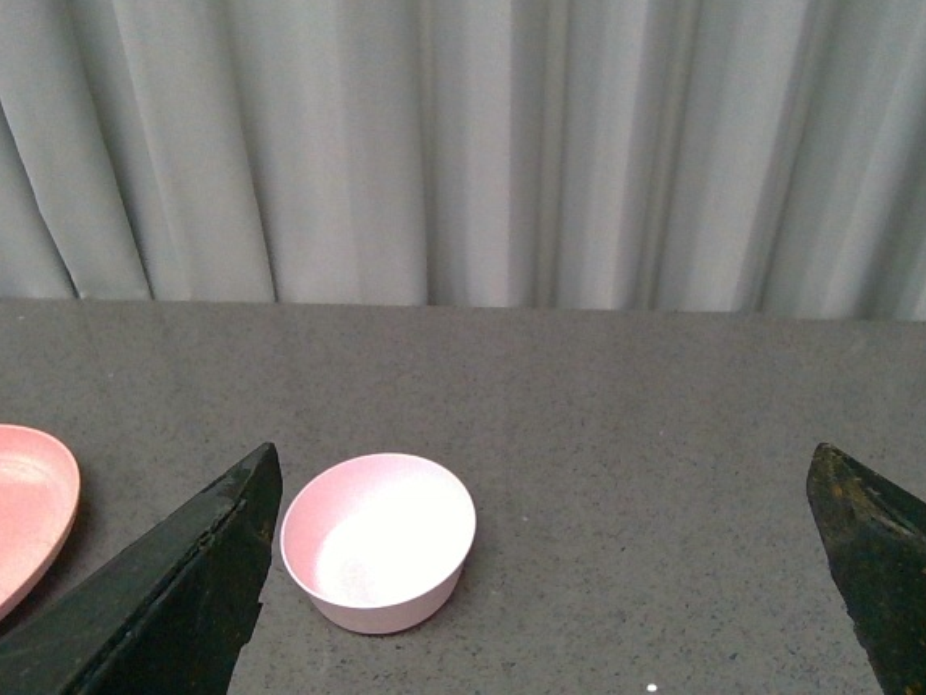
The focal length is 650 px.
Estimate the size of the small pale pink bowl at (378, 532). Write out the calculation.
True size ≈ 11.8 cm
Edges: (310, 596), (458, 478)
Size in pixels = √((458 − 310)² + (596 − 478)²) = 189 px
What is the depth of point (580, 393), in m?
0.587
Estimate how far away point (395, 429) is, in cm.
54.6
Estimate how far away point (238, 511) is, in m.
0.083
